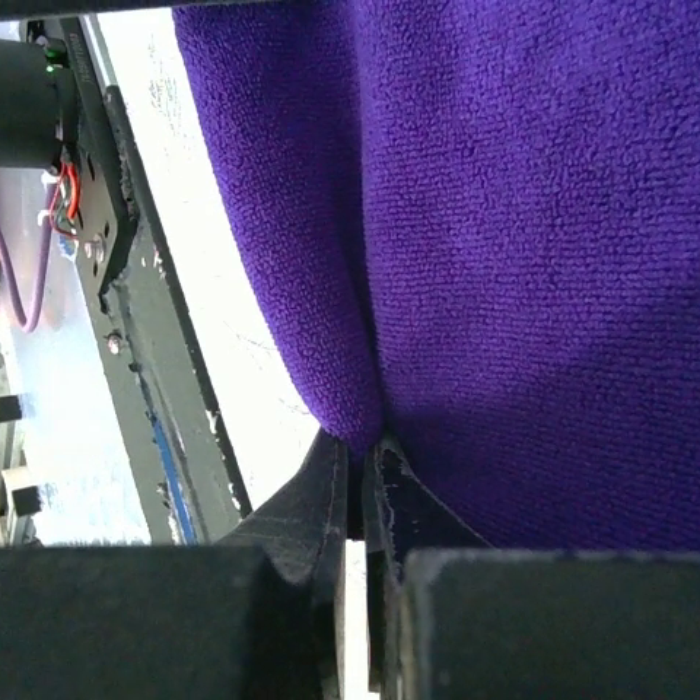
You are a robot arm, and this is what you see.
The purple towel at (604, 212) sits 4 in from the camera.
